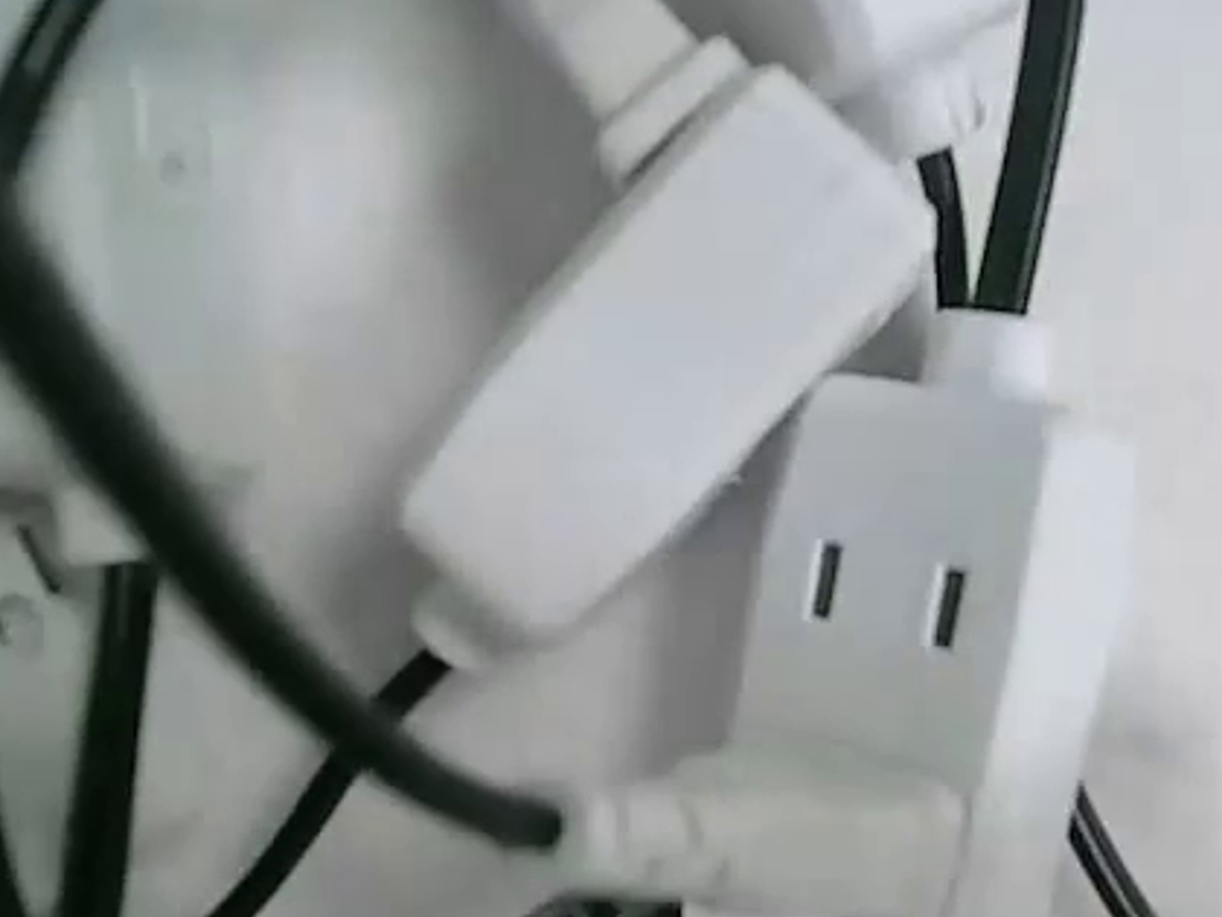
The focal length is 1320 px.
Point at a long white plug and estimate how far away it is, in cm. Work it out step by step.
Location: (661, 353)
Edge pixels: (540, 294), (732, 472)
Size in the image = √((732 - 540)² + (472 - 294)²) = 262 px
Real size ≈ 2.2 cm
Distance from the camera = focal length × real size / size in the image = 1320 × 2.2 / 262 = 11.1 cm
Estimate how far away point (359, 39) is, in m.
0.14
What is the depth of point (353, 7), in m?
0.14
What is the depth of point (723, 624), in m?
0.15
